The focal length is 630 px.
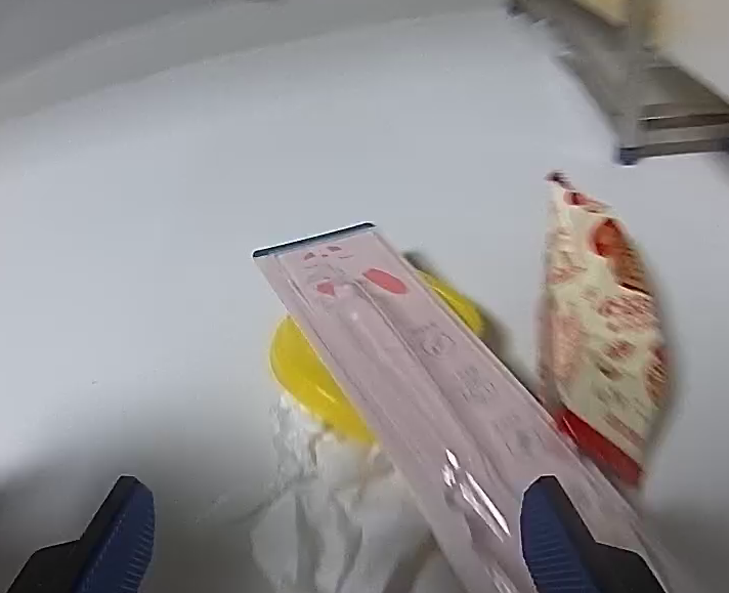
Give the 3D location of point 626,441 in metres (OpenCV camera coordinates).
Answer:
(0.090, 0.048, 0.198)

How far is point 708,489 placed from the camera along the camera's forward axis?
18.8cm

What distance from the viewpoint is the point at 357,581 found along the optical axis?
0.189 m

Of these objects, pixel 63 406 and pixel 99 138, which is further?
pixel 99 138

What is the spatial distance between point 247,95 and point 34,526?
0.285m

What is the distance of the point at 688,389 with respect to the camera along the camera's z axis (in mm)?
213

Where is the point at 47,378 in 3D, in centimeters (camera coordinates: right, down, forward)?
(-14.6, 3.6, 26.2)

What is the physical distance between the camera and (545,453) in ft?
0.629

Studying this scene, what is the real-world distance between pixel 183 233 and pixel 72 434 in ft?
0.384

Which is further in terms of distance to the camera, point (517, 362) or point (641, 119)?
point (641, 119)

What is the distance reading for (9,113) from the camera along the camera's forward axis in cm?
45.1

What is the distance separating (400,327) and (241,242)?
11.7cm

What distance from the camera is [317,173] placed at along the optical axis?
32.2 centimetres

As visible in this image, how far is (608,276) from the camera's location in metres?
0.219

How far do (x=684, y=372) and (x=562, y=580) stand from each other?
0.158m

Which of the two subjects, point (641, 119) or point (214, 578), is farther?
point (641, 119)

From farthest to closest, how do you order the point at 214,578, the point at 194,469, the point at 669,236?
the point at 669,236 → the point at 194,469 → the point at 214,578

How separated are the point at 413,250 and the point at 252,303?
7.4cm

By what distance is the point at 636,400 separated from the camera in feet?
0.675

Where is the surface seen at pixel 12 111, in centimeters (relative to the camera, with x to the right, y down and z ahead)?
(-29.1, -16.1, 45.2)

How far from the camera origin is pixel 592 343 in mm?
208

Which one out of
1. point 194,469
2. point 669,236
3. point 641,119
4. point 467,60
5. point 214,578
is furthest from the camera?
point 467,60

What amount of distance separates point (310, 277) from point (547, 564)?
145 millimetres
